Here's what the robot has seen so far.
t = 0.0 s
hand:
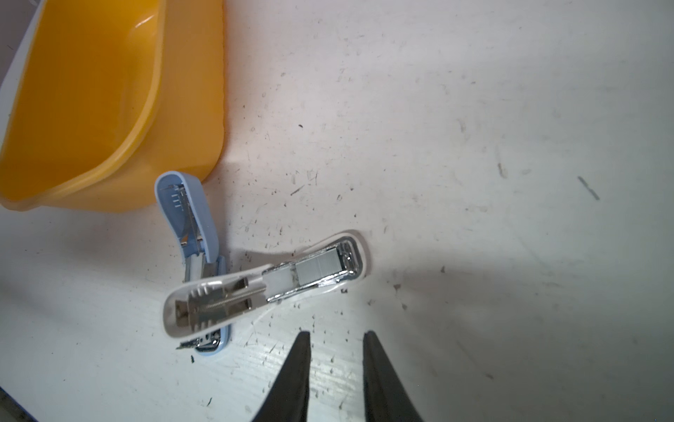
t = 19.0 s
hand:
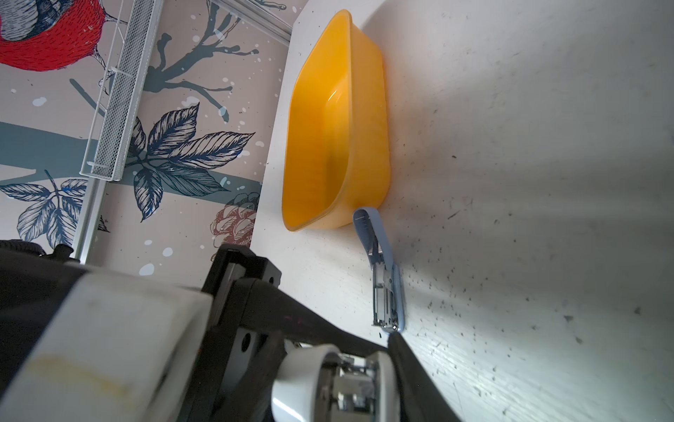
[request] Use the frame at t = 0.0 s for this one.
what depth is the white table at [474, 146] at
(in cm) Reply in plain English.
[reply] About 13.3 centimeters.
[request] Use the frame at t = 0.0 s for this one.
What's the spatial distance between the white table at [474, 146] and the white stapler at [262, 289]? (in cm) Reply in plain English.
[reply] They're about 14.8 centimeters apart.
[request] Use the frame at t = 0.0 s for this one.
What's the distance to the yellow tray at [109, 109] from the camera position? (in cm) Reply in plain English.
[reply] About 24.5 centimeters from the camera.
